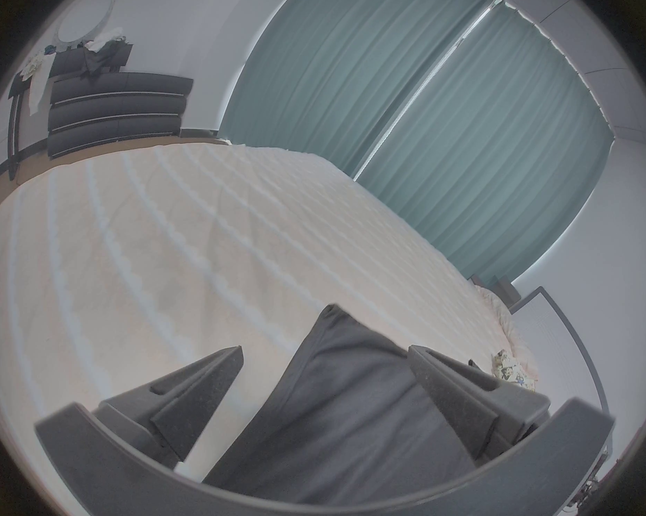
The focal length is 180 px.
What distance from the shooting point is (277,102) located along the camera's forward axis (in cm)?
125.6

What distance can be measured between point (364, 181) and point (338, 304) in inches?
52.65

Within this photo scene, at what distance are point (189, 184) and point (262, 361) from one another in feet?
1.07

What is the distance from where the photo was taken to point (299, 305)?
0.23 meters

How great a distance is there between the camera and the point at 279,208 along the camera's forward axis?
378mm

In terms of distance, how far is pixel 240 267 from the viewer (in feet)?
0.74

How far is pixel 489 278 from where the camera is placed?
4.446 ft

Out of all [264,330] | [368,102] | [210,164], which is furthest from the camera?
[368,102]

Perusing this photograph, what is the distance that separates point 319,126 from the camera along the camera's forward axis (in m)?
1.28

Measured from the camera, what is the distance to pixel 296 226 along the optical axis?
364 millimetres

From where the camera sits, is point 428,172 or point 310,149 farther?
point 310,149

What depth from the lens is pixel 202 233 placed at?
225 mm

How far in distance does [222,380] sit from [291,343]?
12.6 centimetres

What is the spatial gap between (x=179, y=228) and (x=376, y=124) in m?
1.48

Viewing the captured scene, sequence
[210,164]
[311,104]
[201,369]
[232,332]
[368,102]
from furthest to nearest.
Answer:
1. [311,104]
2. [368,102]
3. [210,164]
4. [232,332]
5. [201,369]

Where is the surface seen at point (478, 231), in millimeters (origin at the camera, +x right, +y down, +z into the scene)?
(1305, -224, 1216)

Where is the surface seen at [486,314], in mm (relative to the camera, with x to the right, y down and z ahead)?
(948, 327, 793)

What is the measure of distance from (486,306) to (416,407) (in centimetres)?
122.6

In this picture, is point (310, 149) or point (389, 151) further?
point (310, 149)

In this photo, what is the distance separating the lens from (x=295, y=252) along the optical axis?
12.07 inches

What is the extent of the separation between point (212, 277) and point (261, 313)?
7.2 centimetres

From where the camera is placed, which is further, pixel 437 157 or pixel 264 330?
pixel 437 157

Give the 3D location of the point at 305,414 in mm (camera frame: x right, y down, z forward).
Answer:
(-17, 148, 136)
